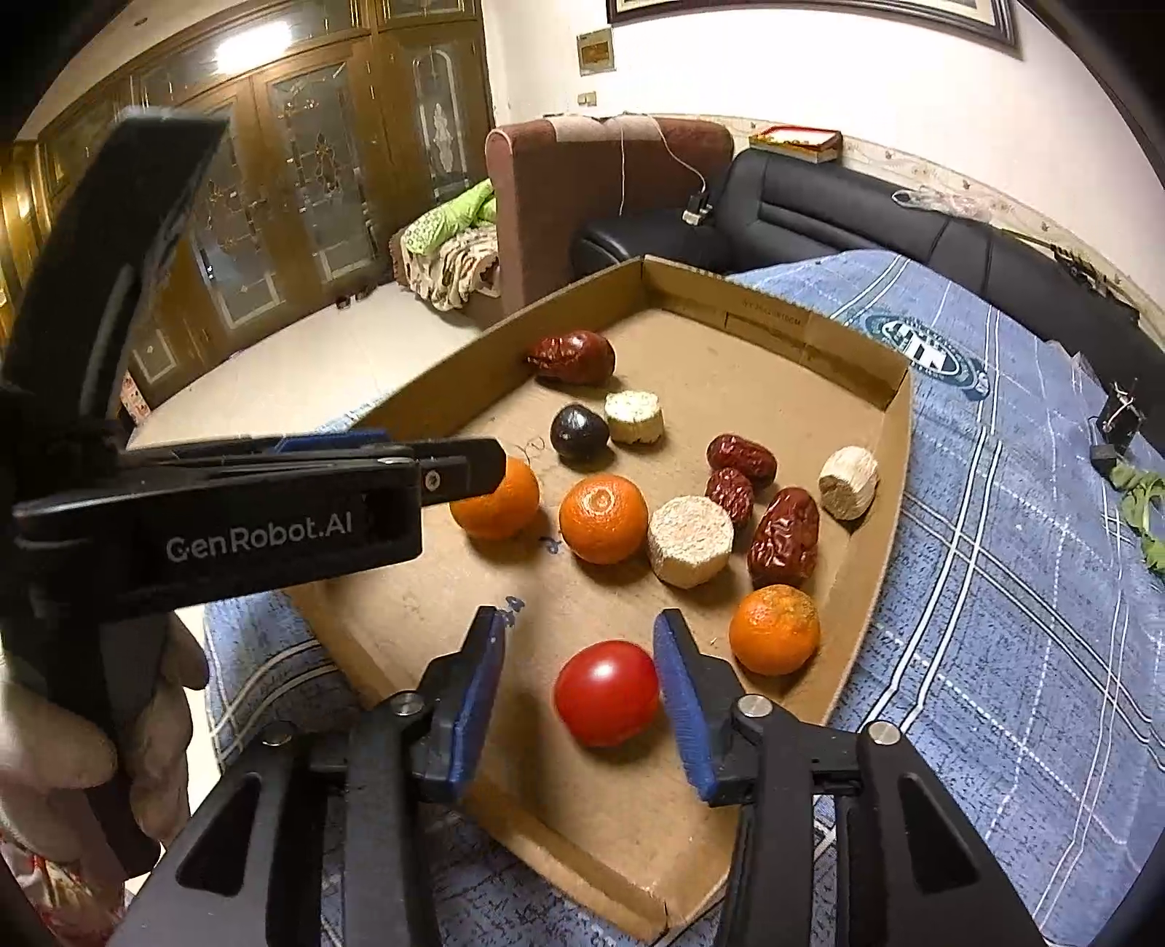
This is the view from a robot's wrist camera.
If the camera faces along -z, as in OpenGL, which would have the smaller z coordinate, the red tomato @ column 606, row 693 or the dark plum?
the dark plum
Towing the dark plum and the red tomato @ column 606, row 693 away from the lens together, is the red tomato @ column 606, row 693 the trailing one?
yes
